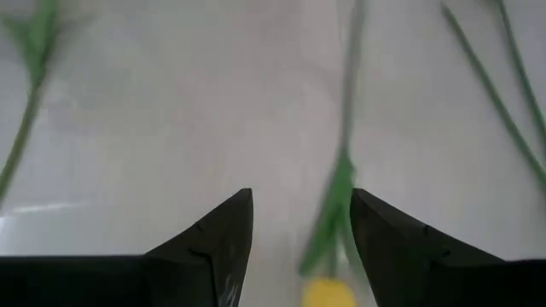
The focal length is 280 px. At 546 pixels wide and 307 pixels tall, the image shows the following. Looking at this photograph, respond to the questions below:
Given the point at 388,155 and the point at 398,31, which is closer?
the point at 388,155

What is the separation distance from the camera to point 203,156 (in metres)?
0.23

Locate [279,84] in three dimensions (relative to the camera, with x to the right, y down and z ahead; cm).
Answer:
(0.2, -6.5, 25.4)

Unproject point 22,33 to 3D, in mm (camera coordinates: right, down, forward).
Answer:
(-252, -120, 270)

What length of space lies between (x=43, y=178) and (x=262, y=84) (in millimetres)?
204

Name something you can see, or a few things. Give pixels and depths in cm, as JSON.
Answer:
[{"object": "yellow tulip", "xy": [324, 292], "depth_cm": 17.3}]

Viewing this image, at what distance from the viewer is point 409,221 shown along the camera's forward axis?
0.252 feet

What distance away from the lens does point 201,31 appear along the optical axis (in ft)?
0.93

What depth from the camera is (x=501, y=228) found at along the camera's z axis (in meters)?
0.20

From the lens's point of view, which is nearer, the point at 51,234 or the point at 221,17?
the point at 51,234

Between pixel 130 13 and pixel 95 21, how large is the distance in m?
0.04

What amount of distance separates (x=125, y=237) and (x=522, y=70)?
0.37m

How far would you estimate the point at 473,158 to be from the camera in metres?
0.22

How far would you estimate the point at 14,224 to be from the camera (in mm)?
217

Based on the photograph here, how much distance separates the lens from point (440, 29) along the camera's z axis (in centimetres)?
26.9

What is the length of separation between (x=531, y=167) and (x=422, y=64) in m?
0.12

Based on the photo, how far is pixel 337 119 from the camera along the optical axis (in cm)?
23.8

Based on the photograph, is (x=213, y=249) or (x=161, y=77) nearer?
(x=213, y=249)
